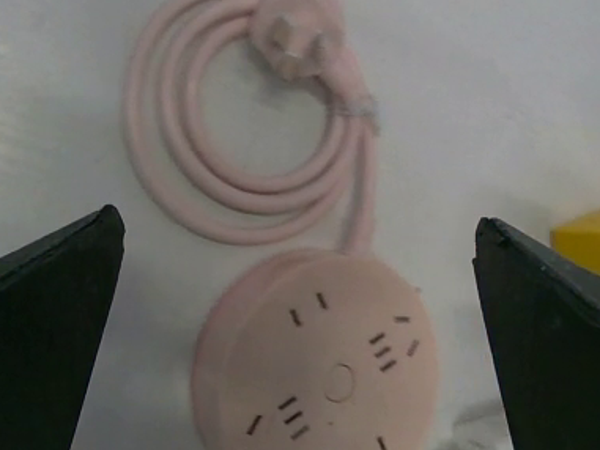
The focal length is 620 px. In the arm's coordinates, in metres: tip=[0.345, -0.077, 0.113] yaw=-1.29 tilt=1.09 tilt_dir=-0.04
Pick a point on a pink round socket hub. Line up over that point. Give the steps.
Pink round socket hub: at (317, 362)
Spot straight below the gripper: (166, 227)
Offset right in the picture ≈ 0.052 m
Offset up in the picture ≈ -0.050 m
Picture right, in the arm's axes = (cos(yaw), sin(yaw)) = (cos(-1.29), sin(-1.29)) = (0.277, -0.961)
Picture up, in the arm's axes = (-sin(yaw), cos(yaw)) = (0.961, 0.277)
Move = offset right × picture right + offset up × picture up = 0.052 × (0.277, -0.961) + (-0.050) × (0.961, 0.277) = (-0.034, -0.064) m
Target = tip + move = (0.345, -0.077) + (-0.034, -0.064) = (0.311, -0.141) m
Distance to move = √((-0.034)² + (-0.064)²) = 0.072 m
Lined up before the move (within 0.02 m)? 0.072 ≥ 0.02, so no
